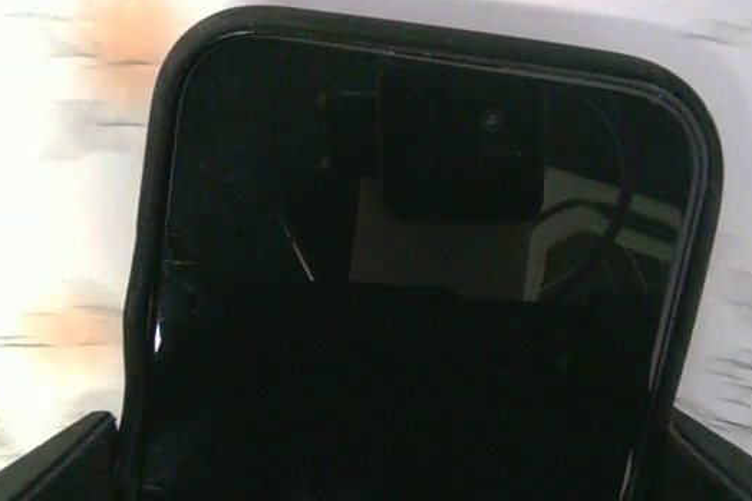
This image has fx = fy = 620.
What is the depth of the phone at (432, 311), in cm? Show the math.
Real size ≈ 8.4 cm
Endpoints: (132, 276), (687, 342)
Size in the image = √((687 − 132)² + (342 − 276)²) = 559 px
Distance from the camera = focal length × real size ÷ size in the image = 620 × 8.4 ÷ 559 = 9.3 cm
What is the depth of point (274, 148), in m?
0.088
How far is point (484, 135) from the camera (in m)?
0.087
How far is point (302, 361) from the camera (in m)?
0.092
